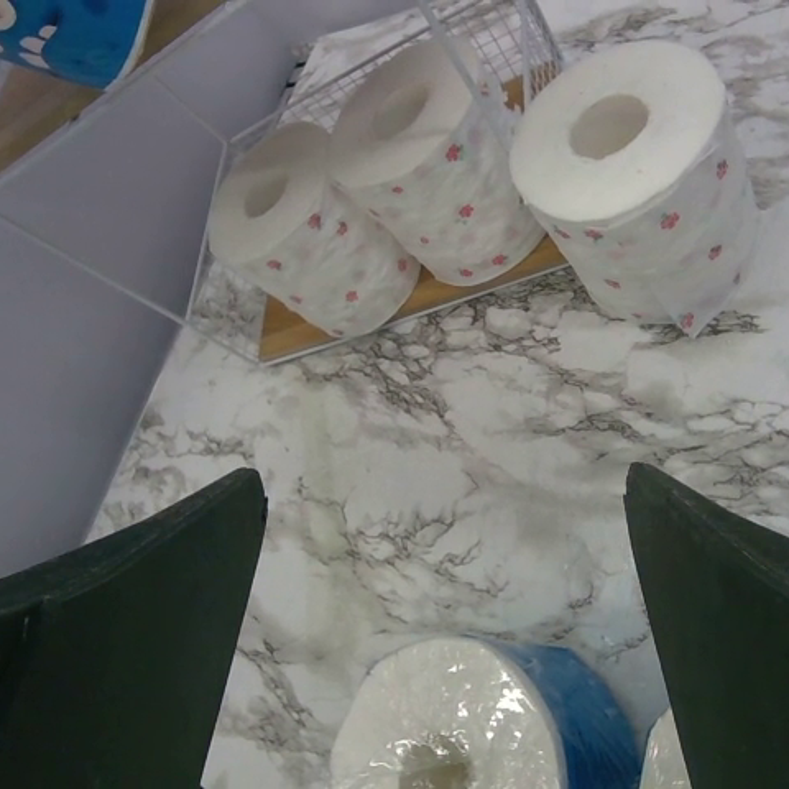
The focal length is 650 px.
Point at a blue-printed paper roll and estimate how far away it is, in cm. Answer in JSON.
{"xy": [454, 714], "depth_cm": 26.2}
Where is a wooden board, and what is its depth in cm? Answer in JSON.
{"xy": [38, 102], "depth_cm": 35.1}
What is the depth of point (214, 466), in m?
0.56
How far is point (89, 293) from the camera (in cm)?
63.6
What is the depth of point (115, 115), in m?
0.64
